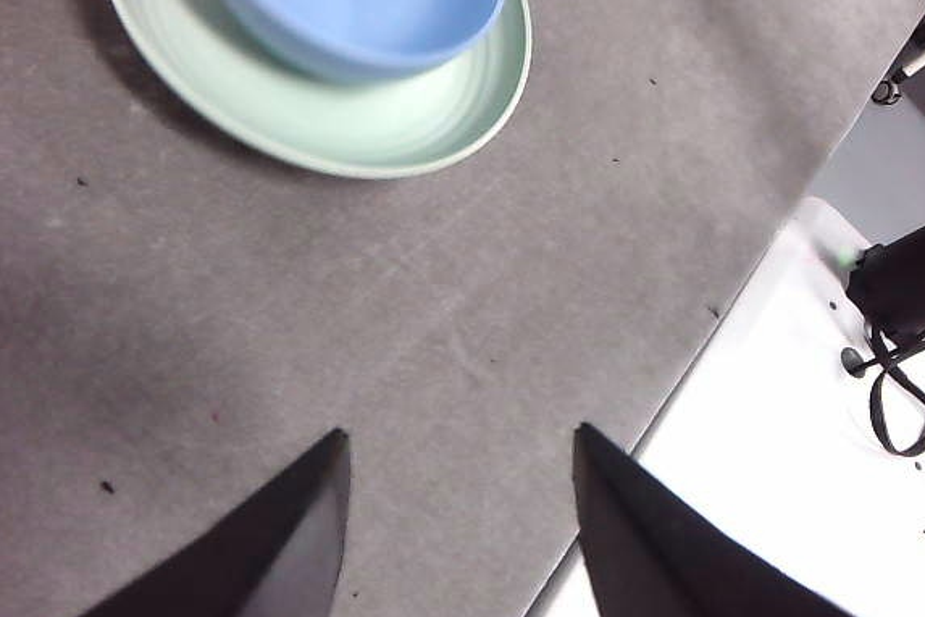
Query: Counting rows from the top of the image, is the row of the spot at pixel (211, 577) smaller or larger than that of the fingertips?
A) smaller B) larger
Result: B
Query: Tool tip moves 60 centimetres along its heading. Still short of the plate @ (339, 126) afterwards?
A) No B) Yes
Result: A
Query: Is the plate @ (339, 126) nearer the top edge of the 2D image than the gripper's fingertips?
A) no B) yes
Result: B
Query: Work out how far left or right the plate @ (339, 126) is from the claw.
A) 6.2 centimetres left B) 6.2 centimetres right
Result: A
